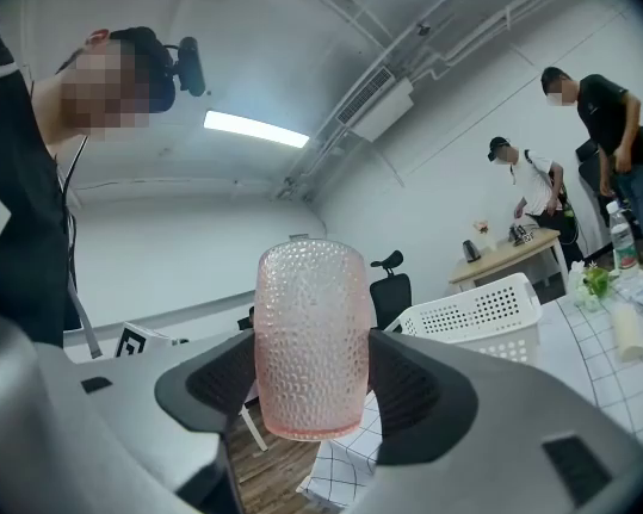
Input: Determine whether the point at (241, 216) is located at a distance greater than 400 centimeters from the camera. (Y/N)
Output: N
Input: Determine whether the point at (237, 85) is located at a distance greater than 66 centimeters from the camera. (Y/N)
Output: Y
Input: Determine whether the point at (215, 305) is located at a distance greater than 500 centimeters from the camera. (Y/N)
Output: N
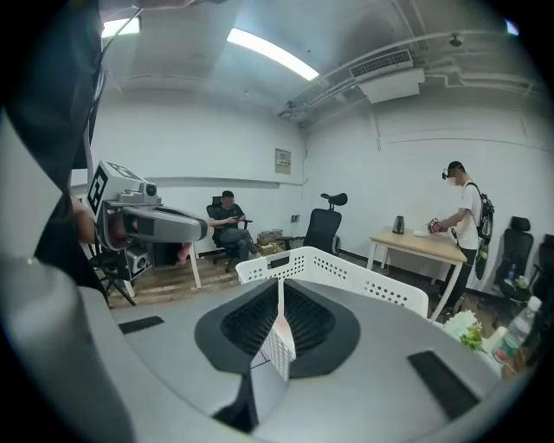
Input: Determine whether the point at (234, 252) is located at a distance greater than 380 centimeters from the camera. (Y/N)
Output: N
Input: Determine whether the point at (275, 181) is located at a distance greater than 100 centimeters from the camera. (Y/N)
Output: Y
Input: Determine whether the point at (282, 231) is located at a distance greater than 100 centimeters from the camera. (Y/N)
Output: Y
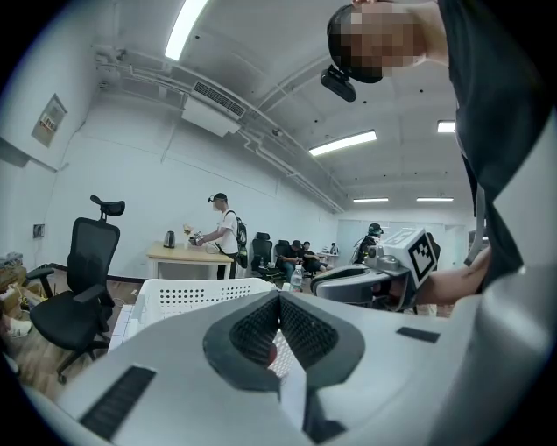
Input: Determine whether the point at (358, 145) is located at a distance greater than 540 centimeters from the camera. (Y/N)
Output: N
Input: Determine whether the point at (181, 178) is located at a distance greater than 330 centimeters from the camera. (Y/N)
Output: N
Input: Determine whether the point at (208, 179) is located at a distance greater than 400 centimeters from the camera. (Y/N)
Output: N
